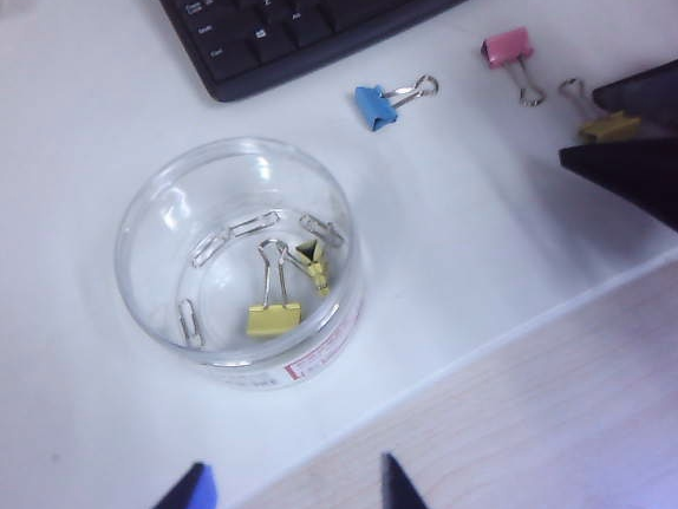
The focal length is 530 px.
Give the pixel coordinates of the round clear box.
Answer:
(151, 228)

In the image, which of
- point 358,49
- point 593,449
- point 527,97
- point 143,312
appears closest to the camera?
point 143,312

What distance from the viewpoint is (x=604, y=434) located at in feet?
0.942

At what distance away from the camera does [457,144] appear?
11.85 inches

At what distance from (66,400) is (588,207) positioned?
280 mm

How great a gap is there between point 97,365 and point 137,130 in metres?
0.143

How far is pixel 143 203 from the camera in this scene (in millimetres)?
232

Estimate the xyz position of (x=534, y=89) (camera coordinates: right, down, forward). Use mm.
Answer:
(113, -96, 310)

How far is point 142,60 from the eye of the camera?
0.351m

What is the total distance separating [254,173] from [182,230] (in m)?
0.047

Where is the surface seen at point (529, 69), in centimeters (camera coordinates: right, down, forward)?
(11.2, -10.9, 31.6)

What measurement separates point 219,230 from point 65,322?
0.091 meters

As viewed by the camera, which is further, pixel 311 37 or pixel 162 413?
pixel 311 37

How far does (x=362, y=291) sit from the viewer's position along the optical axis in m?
0.259

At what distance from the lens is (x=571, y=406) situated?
0.966 feet

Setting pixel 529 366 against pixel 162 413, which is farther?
pixel 529 366

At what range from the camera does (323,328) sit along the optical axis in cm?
21.8

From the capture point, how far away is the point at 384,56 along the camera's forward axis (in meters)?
0.332
